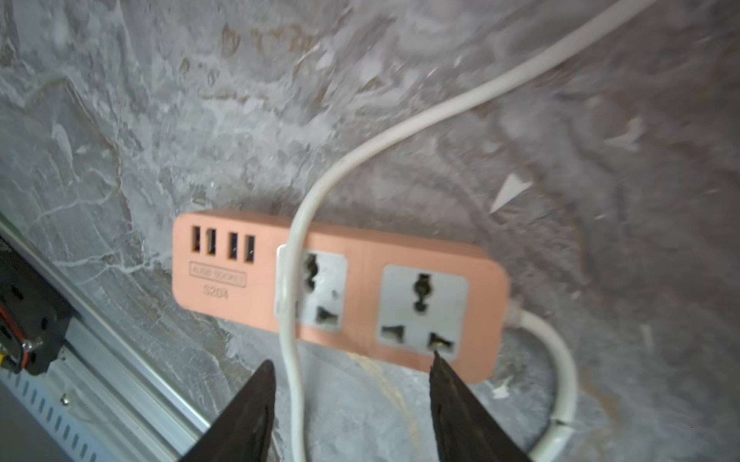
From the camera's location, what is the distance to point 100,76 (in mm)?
173

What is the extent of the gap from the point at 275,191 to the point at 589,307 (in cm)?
16.5

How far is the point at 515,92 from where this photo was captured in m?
0.116

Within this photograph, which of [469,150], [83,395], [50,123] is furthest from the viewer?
[83,395]

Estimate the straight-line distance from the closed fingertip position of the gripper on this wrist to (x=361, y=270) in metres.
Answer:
0.036

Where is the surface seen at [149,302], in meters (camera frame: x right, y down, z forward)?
(-0.145, 0.049, 0.182)

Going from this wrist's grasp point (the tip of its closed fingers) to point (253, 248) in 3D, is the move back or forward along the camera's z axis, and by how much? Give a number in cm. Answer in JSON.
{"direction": "forward", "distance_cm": 2.7}

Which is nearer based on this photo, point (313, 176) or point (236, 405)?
point (236, 405)

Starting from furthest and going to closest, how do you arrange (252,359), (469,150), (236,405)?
(252,359) > (469,150) > (236,405)

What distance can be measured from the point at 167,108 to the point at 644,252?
26.0 centimetres

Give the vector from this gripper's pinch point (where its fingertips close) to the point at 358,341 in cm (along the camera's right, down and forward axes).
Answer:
(0.1, -0.5, 1.5)

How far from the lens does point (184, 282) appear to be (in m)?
0.131

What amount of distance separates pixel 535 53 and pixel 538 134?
0.033 m

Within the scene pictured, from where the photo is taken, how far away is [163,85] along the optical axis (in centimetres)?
16.1

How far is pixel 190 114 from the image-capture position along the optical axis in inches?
6.24

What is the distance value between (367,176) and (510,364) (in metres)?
0.114

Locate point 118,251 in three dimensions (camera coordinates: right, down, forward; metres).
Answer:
(-0.169, 0.016, 0.185)

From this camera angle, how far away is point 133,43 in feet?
0.536

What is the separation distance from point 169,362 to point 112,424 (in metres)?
0.085

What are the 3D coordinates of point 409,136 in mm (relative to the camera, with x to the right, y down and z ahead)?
(26, -42, 127)

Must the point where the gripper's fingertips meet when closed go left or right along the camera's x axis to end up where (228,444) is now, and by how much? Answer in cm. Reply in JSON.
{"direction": "left", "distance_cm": 3.0}

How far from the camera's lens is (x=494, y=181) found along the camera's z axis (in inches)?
4.77

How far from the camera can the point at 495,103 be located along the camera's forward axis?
118mm

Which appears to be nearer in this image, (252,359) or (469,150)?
(469,150)

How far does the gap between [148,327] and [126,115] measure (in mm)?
137

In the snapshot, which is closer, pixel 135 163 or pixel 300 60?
pixel 300 60

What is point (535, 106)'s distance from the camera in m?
0.114
